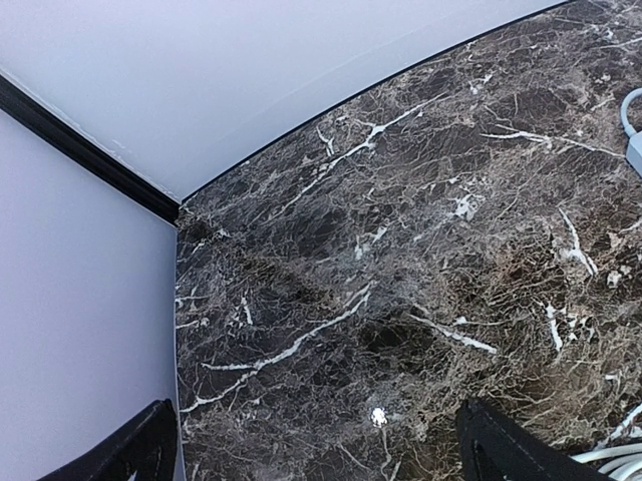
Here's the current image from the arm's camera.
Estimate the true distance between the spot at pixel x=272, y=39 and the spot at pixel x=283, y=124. Roughly 14.7 cm
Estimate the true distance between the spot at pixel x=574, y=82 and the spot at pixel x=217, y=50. Roughly 46.1 cm
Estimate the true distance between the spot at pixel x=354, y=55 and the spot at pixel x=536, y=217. Roughly 33.6 cm
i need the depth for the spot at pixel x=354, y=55 Roughly 44.6 cm
